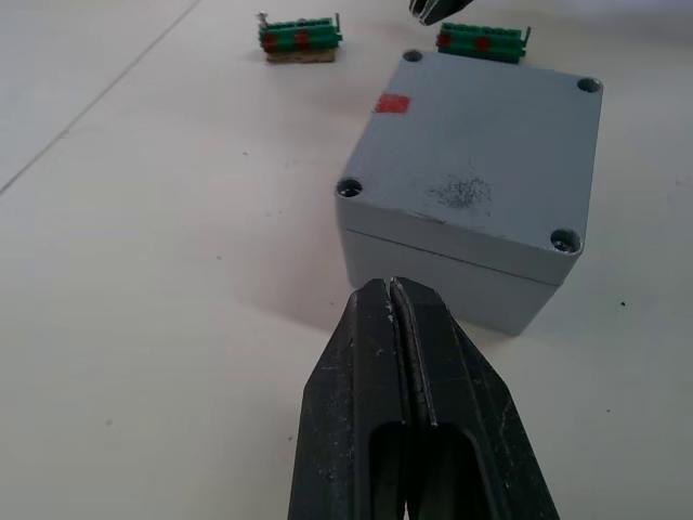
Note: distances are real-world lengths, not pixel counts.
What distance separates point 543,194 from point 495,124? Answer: About 1.2 inches
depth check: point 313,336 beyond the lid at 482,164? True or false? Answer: True
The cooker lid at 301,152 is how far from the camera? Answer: Not in view
